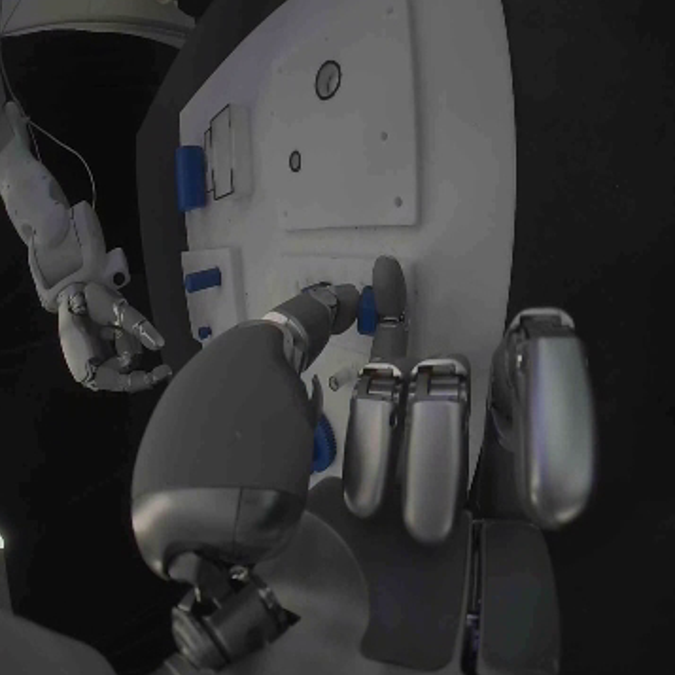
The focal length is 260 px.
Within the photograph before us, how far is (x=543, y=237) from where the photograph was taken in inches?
3.92

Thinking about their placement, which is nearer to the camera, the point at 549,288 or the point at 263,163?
the point at 549,288

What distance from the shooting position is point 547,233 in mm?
98

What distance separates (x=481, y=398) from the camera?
0.437 ft

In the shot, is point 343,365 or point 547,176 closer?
point 547,176

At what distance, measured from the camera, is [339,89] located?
12.9 centimetres

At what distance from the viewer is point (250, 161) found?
0.650 ft

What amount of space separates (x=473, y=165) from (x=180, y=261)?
40.5cm

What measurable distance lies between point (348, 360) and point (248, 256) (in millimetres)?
128

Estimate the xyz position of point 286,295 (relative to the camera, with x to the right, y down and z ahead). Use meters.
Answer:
(-0.041, -0.026, 0.201)

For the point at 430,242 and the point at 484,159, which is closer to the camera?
the point at 484,159

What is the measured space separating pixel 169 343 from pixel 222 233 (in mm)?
361

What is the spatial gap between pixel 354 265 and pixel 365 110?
75 mm

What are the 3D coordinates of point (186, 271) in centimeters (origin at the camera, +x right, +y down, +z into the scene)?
(-20.2, -7.0, 30.2)

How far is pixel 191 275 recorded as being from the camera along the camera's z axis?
0.741 ft

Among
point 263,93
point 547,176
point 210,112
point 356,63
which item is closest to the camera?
point 547,176

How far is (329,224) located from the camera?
0.158 meters

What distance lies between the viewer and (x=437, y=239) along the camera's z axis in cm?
12.9

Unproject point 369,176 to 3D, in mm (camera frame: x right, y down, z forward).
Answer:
(18, -73, 134)

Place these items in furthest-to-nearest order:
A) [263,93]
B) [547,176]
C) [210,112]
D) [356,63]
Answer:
[210,112], [263,93], [356,63], [547,176]

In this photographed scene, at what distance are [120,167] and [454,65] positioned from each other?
0.875 m

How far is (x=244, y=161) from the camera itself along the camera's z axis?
7.66 inches

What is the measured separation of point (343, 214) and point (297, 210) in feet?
0.129
